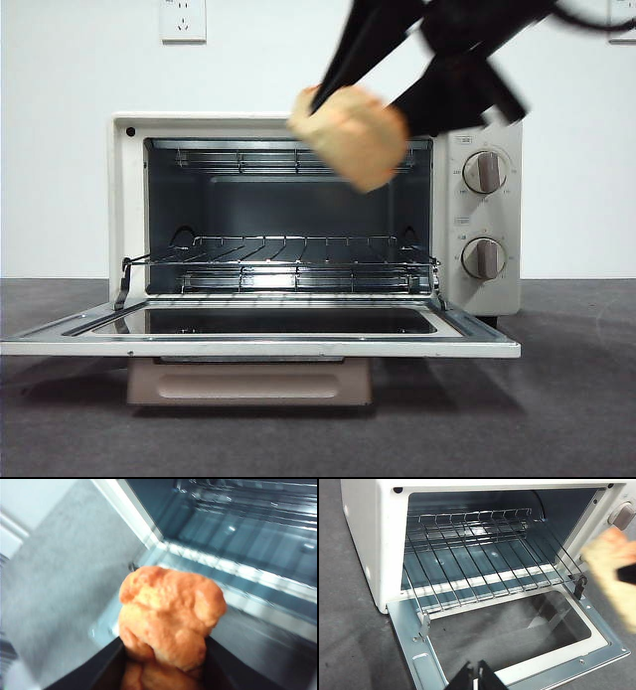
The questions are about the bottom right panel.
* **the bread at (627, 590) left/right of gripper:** Right.
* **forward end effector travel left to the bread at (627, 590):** 10.3 centimeters.
